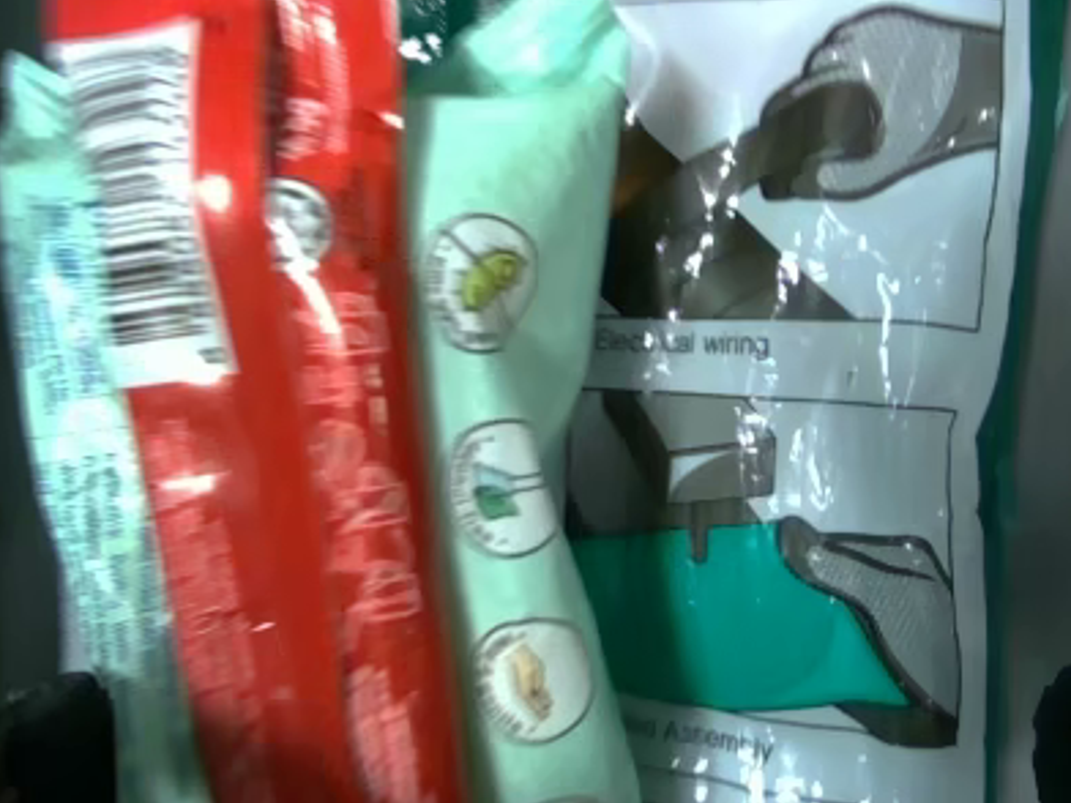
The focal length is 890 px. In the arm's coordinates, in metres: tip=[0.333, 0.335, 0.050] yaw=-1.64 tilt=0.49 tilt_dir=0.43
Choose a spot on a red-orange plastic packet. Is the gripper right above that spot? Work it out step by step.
Red-orange plastic packet: at (159, 12)
Going straight down, the gripper lands at: (575, 720)
Offset right in the image ~ -0.034 m
Offset up in the image ~ 0.070 m
Image right, in the arm's axes = (cos(yaw), sin(yaw)) = (cos(-1.64), sin(-1.64)) = (-0.069, -0.998)
Image up, in the arm's axes = (-sin(yaw), cos(yaw)) = (0.998, -0.069)
Move = offset right * image right + offset up * image up = -0.034 * (-0.069, -0.998) + 0.070 * (0.998, -0.069) = (0.072, 0.029) m
Goal = tip + move = (0.333, 0.335) + (0.072, 0.029) = (0.405, 0.364) m
Distance to move = sqrt(0.072**2 + 0.029**2) = 0.078 m
Lined up (within 0.02 m)? 0.078 >= 0.02, so no
